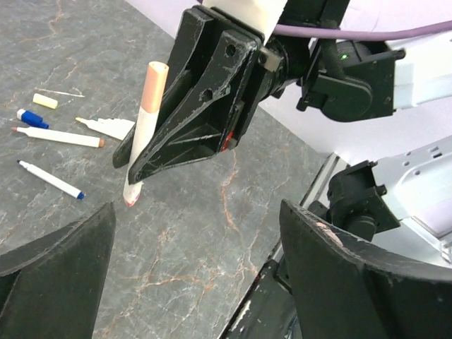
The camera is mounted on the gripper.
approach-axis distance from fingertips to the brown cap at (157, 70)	3.1 in.
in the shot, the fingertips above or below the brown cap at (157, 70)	Below.
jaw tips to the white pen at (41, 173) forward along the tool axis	5.6 in.
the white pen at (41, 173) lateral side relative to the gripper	Left.
